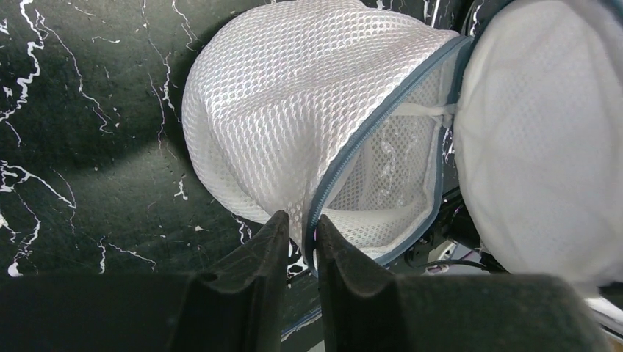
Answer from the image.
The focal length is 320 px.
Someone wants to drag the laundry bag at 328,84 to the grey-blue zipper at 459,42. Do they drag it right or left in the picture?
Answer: right
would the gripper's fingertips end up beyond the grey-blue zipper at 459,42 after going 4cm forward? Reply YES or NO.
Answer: NO
